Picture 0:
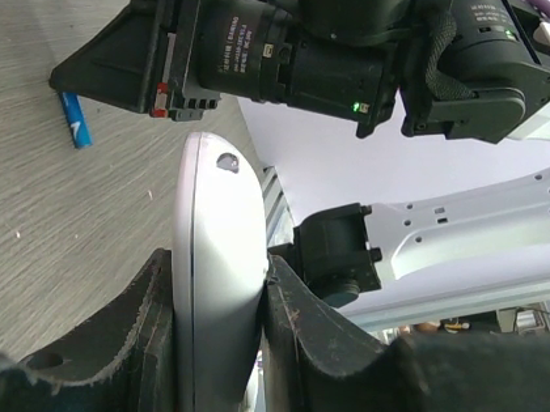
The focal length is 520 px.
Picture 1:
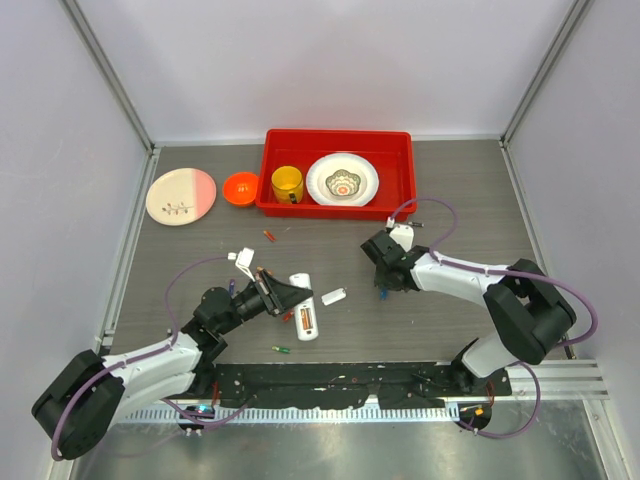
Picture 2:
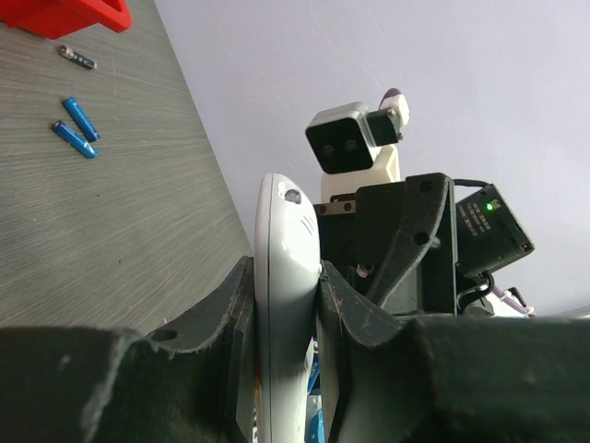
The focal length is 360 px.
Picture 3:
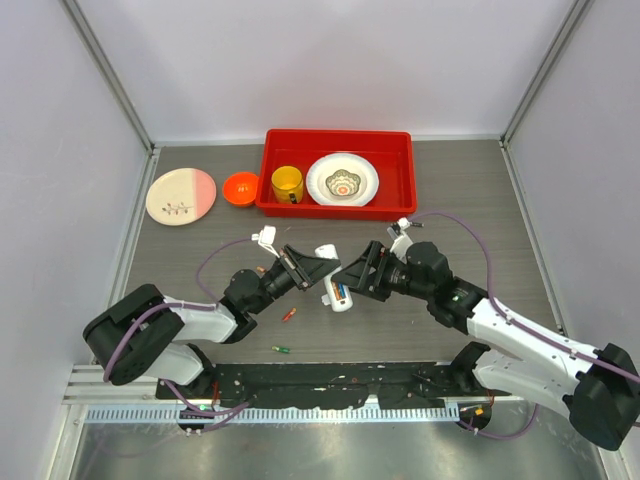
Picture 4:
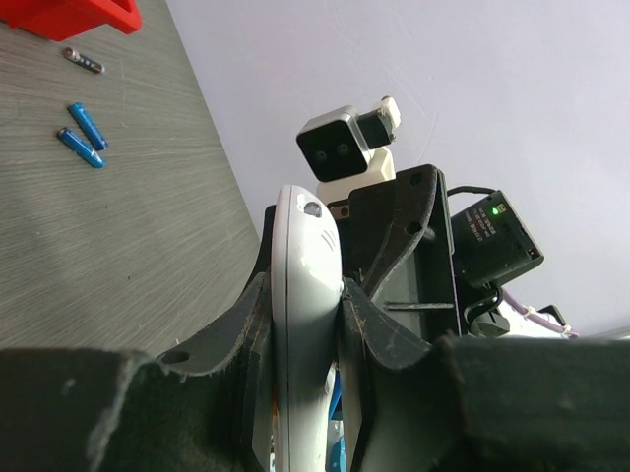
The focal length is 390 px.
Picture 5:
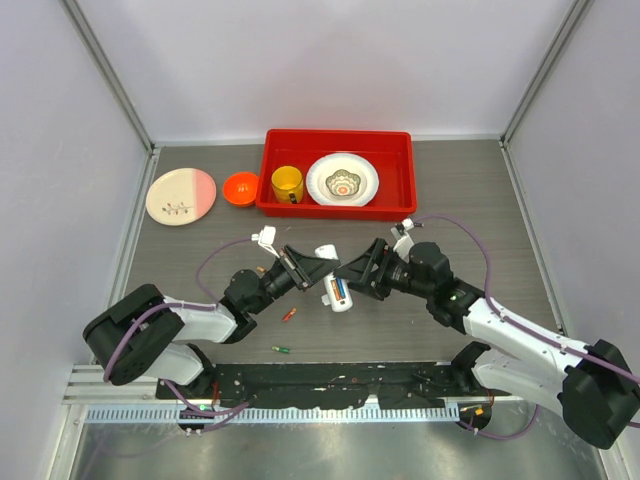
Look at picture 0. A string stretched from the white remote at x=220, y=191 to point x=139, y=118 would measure 35.5 centimetres.
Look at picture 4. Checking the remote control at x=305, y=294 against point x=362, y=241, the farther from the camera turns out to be point x=362, y=241.
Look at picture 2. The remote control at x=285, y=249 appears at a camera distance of 9.8 centimetres.
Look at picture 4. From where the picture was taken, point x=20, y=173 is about 26.3 centimetres away.
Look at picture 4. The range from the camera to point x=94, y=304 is 28.9 centimetres.
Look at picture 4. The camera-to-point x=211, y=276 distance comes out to 48.4 centimetres.
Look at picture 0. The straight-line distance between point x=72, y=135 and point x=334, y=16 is 19.1 centimetres.
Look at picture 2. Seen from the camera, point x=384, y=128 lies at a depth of 23.7 centimetres.
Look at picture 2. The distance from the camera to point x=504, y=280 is 72.8 centimetres.
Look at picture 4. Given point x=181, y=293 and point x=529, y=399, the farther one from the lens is point x=181, y=293.
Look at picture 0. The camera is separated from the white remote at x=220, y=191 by 10.3 centimetres.
